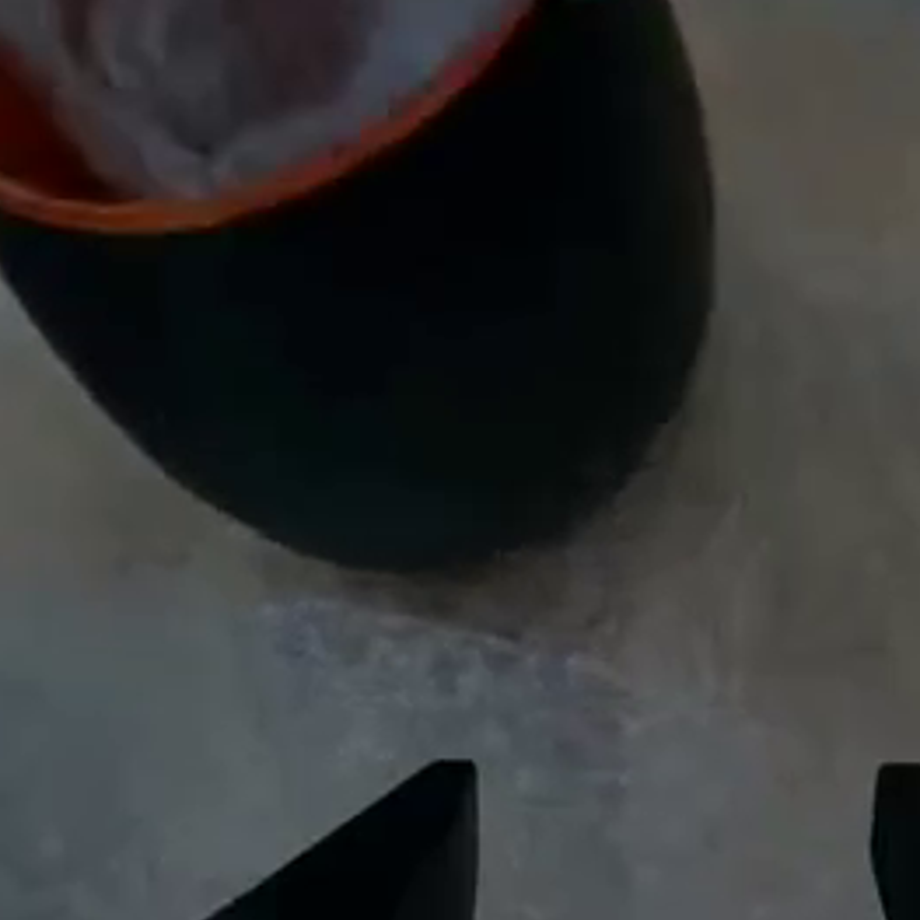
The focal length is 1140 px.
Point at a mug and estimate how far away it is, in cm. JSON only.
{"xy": [355, 274], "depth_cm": 14.4}
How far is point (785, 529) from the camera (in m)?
0.209
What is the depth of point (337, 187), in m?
0.134
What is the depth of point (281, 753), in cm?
21.4
